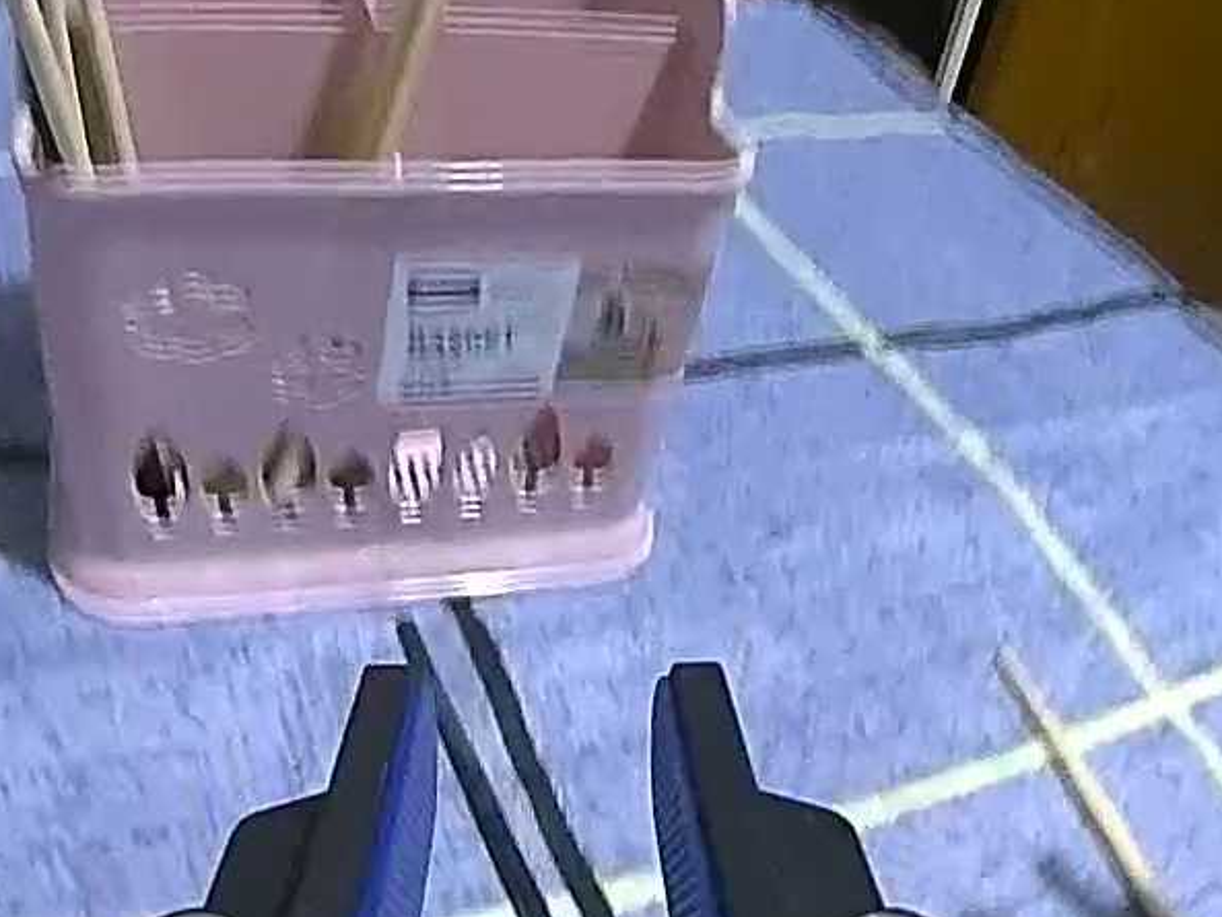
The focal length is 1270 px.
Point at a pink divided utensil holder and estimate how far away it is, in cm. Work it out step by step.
Position in the image: (402, 378)
Opposite edges: (31, 243), (718, 243)
Size in the image = 718 - 31 = 687 px
True size ~ 13.6 cm
Depth = focal length * true size / size in the image = 1270 * 13.6 / 687 = 25.1 cm
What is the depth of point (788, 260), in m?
0.445
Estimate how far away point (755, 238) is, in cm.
45.4
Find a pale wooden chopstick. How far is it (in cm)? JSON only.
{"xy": [36, 34], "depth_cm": 22.0}
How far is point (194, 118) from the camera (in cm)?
25.4
